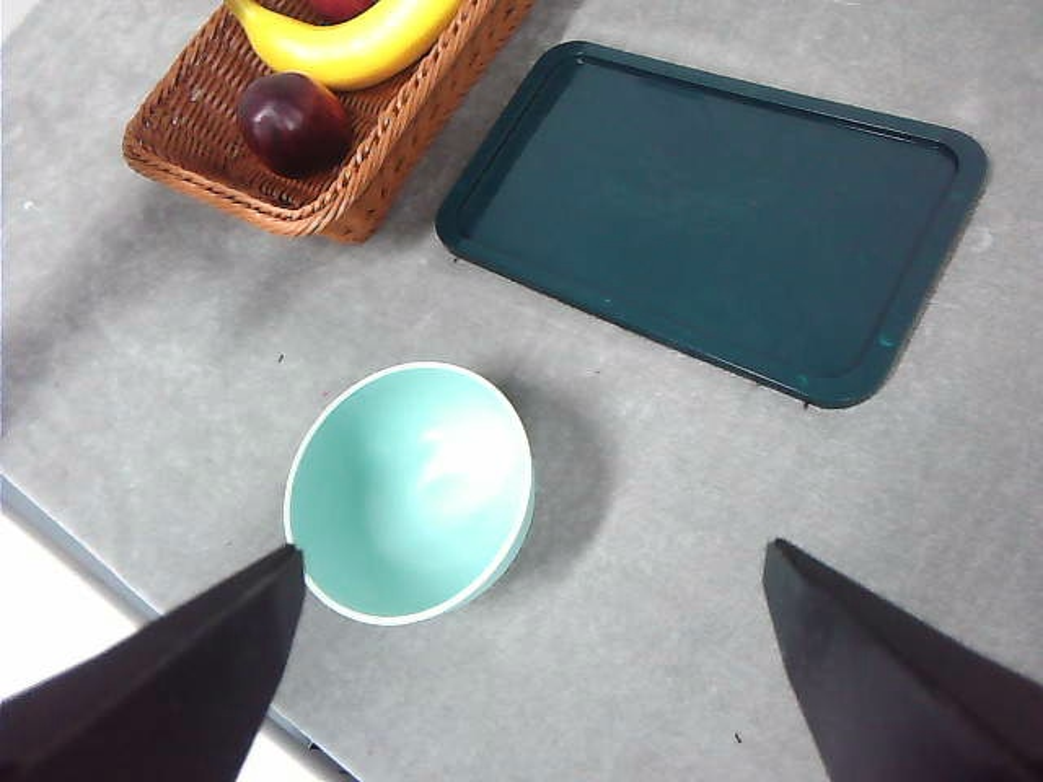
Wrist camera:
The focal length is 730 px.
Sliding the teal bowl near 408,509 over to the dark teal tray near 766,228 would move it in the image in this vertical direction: up.
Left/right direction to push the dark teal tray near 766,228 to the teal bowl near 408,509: left.
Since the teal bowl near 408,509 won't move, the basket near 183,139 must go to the right in the image to meet it.
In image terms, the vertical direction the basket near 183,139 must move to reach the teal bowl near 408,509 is down.
